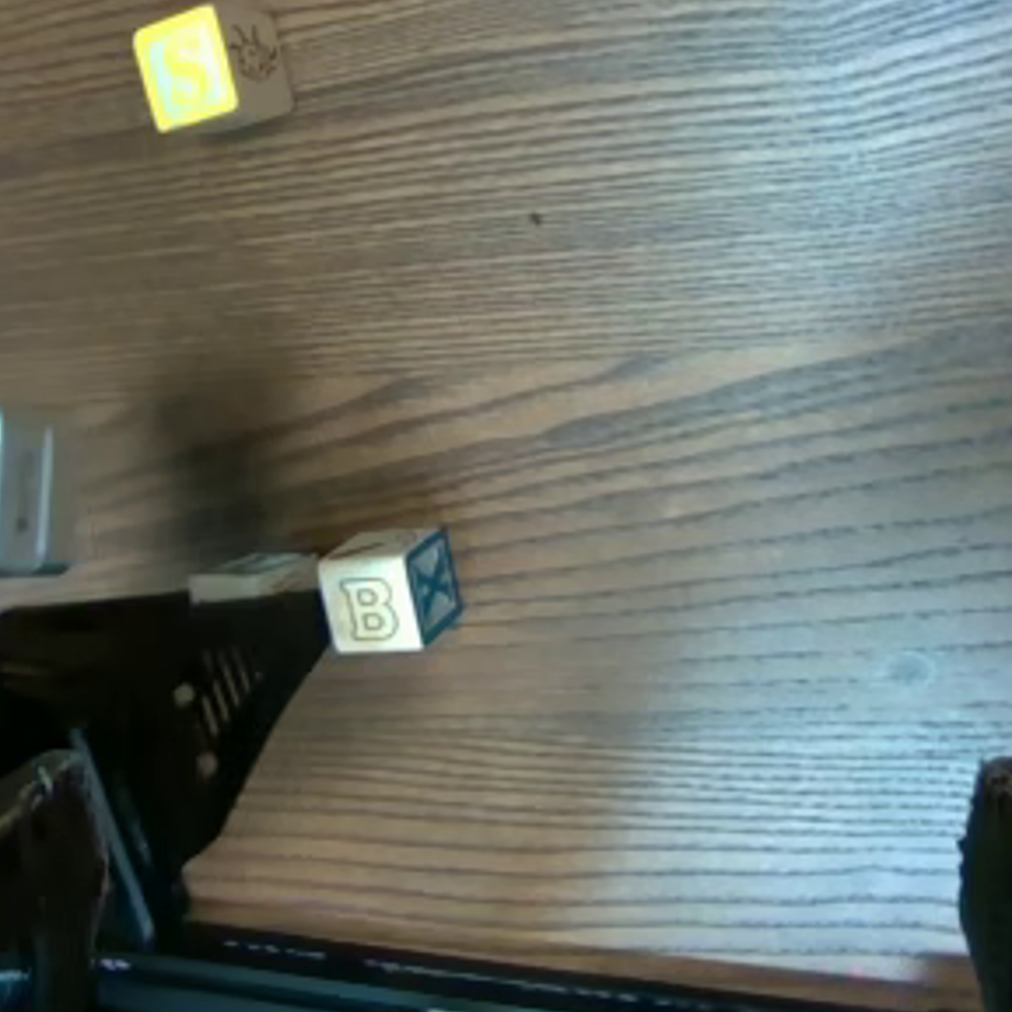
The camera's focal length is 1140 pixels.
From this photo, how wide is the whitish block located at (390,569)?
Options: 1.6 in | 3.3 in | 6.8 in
1.6 in
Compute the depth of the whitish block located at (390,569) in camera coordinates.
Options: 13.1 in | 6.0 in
13.1 in
